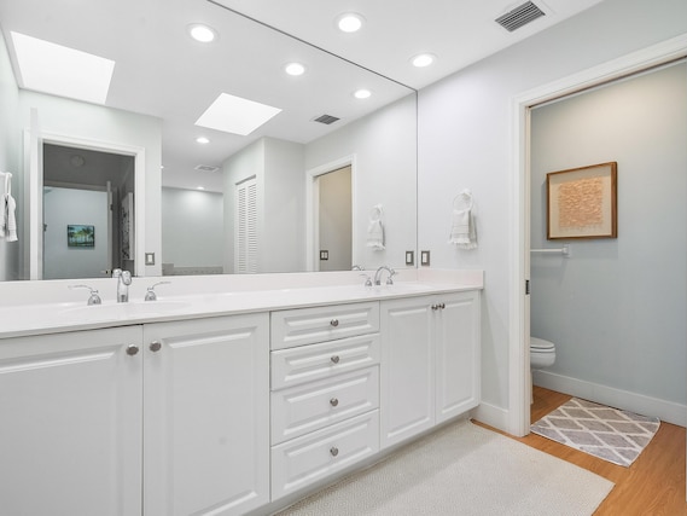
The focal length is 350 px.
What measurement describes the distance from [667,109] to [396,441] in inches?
107

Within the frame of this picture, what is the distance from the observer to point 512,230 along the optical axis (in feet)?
7.06

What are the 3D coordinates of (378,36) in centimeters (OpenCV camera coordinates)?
(20, -129, 204)

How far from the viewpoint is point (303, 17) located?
72.9 inches

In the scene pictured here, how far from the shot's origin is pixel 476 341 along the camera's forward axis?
227 cm

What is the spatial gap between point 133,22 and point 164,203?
0.82 m

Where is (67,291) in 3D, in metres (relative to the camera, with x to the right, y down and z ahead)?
(-1.16, 0.14, 1.41)

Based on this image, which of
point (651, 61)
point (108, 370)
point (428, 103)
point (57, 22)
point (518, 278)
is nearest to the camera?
point (108, 370)

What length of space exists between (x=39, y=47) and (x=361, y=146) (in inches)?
70.2

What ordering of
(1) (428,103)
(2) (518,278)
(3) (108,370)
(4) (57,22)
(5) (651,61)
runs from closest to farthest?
1. (3) (108,370)
2. (4) (57,22)
3. (5) (651,61)
4. (2) (518,278)
5. (1) (428,103)

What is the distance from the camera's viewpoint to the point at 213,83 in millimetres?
1822

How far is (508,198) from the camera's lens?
2.17 metres

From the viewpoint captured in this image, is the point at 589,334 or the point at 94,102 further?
the point at 589,334

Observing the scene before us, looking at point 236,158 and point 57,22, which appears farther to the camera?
point 236,158

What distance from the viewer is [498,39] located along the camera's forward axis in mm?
2104

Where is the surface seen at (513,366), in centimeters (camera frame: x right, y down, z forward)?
(103, 66, 216)

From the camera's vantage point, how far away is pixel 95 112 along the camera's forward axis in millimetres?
1476

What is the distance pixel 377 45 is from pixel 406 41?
0.17m

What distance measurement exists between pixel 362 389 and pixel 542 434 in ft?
4.32

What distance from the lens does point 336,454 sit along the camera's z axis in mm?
1519

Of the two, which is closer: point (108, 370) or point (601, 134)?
point (108, 370)

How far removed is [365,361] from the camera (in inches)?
64.4

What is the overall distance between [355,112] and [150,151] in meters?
1.40
